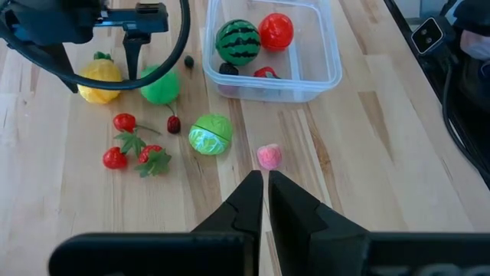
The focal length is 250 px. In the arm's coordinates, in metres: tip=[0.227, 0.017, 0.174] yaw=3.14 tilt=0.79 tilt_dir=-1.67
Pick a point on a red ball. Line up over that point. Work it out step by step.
Red ball: at (276, 27)
Spot straight below the gripper: (240, 229)
Gap right in the picture ≈ 0.046 m
Gap up in the picture ≈ 0.263 m
Picture right, in the arm's axes = (cos(yaw), sin(yaw)) = (cos(3.14), sin(3.14)) = (-1.000, 0.002)
Picture up, in the arm's axes = (-sin(yaw), cos(yaw)) = (-0.002, -1.000)
Move = gap right × picture right + gap up × picture up = 0.046 × (-1.000, 0.002) + 0.263 × (-0.002, -1.000) = (-0.047, -0.263) m
Goal = tip + move = (0.227, 0.017) + (-0.047, -0.263) = (0.180, -0.246) m
Distance to move = √((-0.047)² + (-0.263)²) = 0.267 m
Lined up already (within 0.02 m)? 0.267 ≥ 0.02, so no
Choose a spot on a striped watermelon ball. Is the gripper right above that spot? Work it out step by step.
Striped watermelon ball: at (239, 37)
Spot straight below the gripper: (240, 229)
Gap right in the picture ≈ -0.007 m
Gap up in the picture ≈ 0.235 m
Picture right, in the arm's axes = (cos(yaw), sin(yaw)) = (cos(3.14), sin(3.14)) = (-1.000, 0.002)
Picture up, in the arm's axes = (-sin(yaw), cos(yaw)) = (-0.002, -1.000)
Move = gap right × picture right + gap up × picture up = -0.007 × (-1.000, 0.002) + 0.235 × (-0.002, -1.000) = (0.007, -0.235) m
Goal = tip + move = (0.227, 0.017) + (0.007, -0.235) = (0.234, -0.218) m
Distance to move = √(0.007² + (-0.235)²) = 0.235 m
Lined up (within 0.02 m)? 0.235 ≥ 0.02, so no
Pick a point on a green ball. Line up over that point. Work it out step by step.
Green ball: at (211, 130)
Spot straight below the gripper: (240, 229)
Gap right in the picture ≈ -0.036 m
Gap up in the picture ≈ 0.103 m
Picture right, in the arm's axes = (cos(yaw), sin(yaw)) = (cos(3.14), sin(3.14)) = (-1.000, 0.002)
Picture up, in the arm's axes = (-sin(yaw), cos(yaw)) = (-0.002, -1.000)
Move = gap right × picture right + gap up × picture up = -0.036 × (-1.000, 0.002) + 0.103 × (-0.002, -1.000) = (0.036, -0.103) m
Goal = tip + move = (0.227, 0.017) + (0.036, -0.103) = (0.263, -0.086) m
Distance to move = √(0.036² + (-0.103)²) = 0.109 m
Lined up already (within 0.02 m)? 0.109 ≥ 0.02, so no
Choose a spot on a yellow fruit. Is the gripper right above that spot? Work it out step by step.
Yellow fruit: at (101, 70)
Spot straight below the gripper: (240, 229)
Gap right in the picture ≈ -0.176 m
Gap up in the picture ≈ 0.179 m
Picture right, in the arm's axes = (cos(yaw), sin(yaw)) = (cos(3.14), sin(3.14)) = (-1.000, 0.002)
Picture up, in the arm's axes = (-sin(yaw), cos(yaw)) = (-0.002, -1.000)
Move = gap right × picture right + gap up × picture up = -0.176 × (-1.000, 0.002) + 0.179 × (-0.002, -1.000) = (0.176, -0.179) m
Goal = tip + move = (0.227, 0.017) + (0.176, -0.179) = (0.403, -0.162) m
Distance to move = √(0.176² + (-0.179)²) = 0.251 m
Lined up (within 0.02 m)? 0.251 ≥ 0.02, so no
